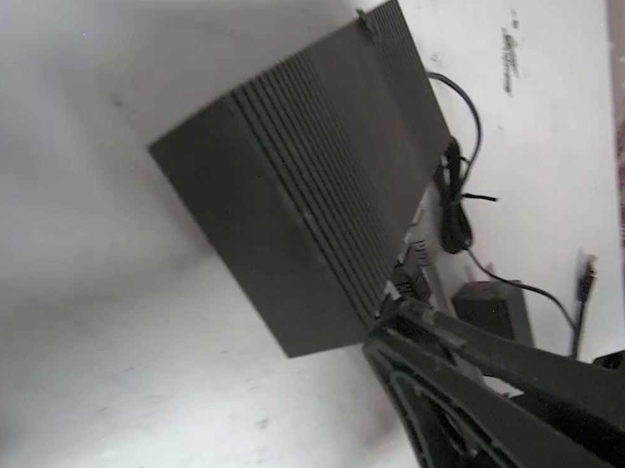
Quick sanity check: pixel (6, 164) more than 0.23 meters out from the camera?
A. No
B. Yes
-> A.
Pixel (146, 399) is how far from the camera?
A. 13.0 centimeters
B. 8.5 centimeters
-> A.
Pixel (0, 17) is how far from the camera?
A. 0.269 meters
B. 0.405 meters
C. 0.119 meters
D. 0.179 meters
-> C.
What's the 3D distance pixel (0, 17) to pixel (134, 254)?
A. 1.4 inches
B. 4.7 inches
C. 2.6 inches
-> C.
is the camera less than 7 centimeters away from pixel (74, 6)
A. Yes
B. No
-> B.
